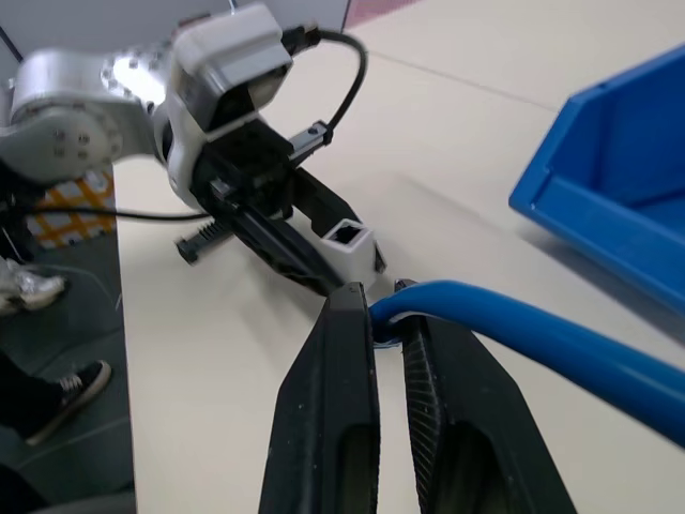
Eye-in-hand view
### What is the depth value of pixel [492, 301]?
The depth is 6 cm.

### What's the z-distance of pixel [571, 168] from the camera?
Approximately 22 cm.

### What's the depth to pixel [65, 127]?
I'd say 22 cm.

